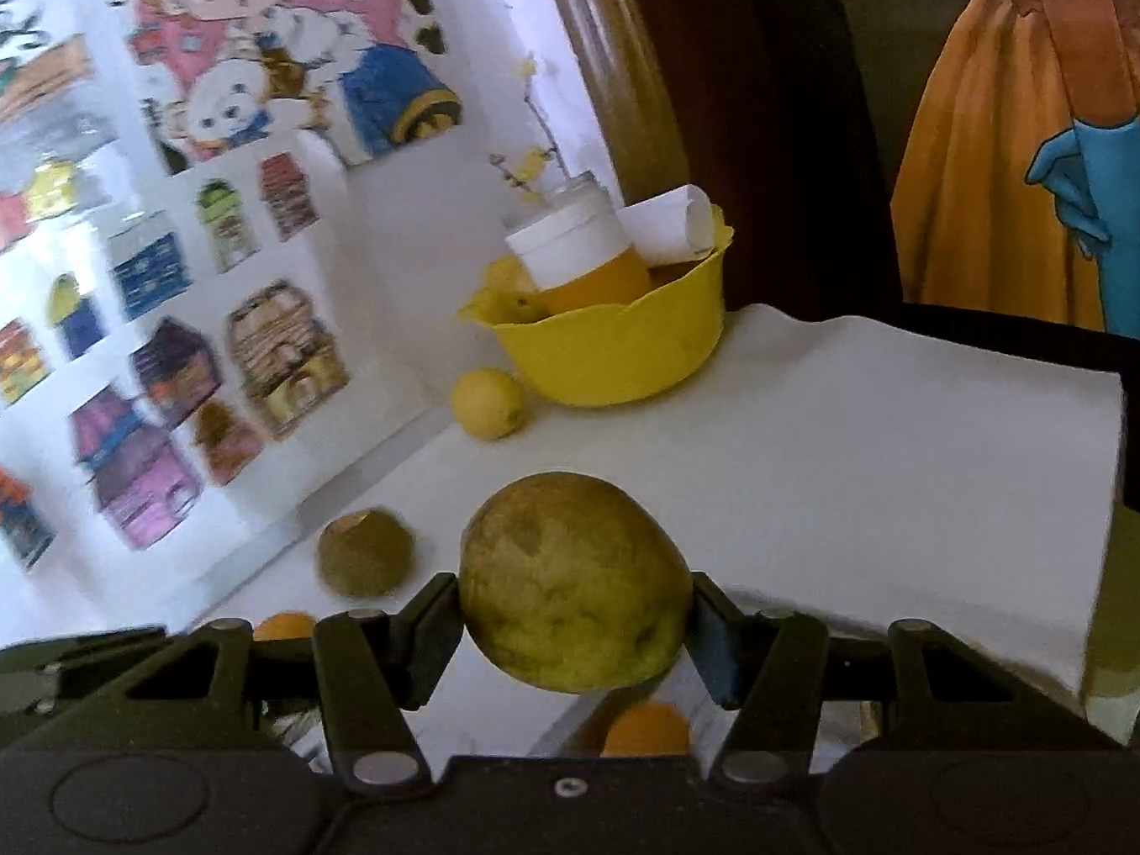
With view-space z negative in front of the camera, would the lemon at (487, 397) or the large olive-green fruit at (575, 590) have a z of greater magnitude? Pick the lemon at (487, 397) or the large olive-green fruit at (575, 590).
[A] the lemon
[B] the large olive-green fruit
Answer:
[A] the lemon
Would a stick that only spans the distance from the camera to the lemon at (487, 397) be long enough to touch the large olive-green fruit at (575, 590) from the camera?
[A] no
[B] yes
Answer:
[B] yes
